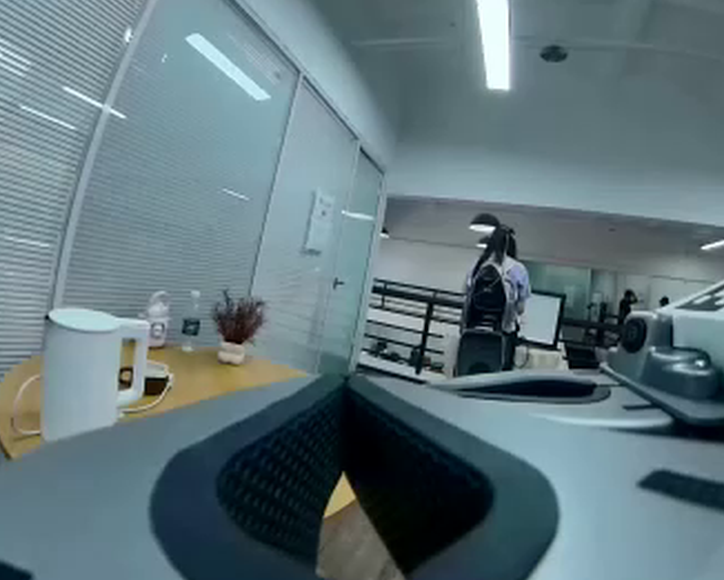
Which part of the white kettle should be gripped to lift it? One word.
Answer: Handle
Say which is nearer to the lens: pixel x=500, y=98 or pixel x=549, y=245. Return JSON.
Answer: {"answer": "pixel x=500, y=98"}
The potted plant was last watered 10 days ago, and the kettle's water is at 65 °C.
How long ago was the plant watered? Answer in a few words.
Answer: 10 days ago
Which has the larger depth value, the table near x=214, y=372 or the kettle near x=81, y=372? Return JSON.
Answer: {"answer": "table"}
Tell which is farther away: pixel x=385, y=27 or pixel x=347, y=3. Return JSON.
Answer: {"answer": "pixel x=385, y=27"}
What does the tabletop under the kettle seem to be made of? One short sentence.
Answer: It seems to be made of wood.
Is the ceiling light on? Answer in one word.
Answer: Yes
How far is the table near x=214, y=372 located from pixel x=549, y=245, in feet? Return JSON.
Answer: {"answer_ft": 17.0}
